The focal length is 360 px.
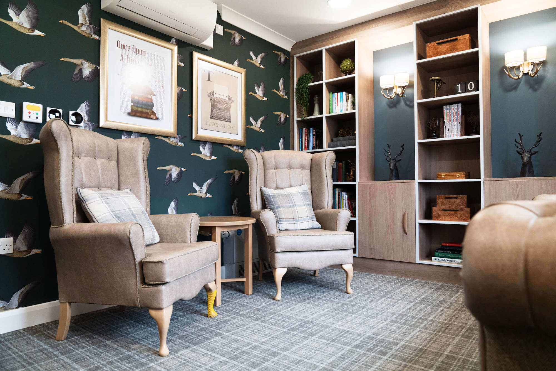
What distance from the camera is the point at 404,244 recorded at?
337 centimetres

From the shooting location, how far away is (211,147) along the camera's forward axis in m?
3.39

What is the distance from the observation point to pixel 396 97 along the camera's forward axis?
12.7ft

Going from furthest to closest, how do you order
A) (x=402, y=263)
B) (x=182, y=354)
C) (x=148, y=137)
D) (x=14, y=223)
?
(x=402, y=263) > (x=148, y=137) > (x=14, y=223) > (x=182, y=354)

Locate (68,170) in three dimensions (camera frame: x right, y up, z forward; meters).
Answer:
(-1.13, 0.08, 1.94)

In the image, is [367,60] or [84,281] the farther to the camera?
[367,60]

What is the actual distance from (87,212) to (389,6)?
317 cm

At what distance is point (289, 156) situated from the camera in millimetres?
3441

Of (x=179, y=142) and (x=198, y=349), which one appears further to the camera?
(x=179, y=142)

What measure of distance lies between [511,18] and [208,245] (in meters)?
3.31

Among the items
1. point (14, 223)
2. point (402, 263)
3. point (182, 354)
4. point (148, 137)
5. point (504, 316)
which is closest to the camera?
point (504, 316)

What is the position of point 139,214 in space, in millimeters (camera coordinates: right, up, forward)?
(-842, -178, 2191)

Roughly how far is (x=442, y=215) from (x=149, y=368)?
106 inches

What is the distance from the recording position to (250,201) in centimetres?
316

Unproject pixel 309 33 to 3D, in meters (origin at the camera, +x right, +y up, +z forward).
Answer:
(0.36, 1.71, 4.05)

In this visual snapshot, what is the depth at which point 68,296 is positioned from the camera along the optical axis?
6.27 ft

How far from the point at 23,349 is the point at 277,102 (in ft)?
10.5

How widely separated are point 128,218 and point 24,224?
691mm

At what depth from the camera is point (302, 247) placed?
2.71 meters

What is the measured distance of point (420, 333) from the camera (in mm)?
1978

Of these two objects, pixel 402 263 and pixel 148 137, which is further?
pixel 402 263

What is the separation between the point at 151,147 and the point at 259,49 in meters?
1.74

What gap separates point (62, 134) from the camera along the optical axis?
1907 millimetres
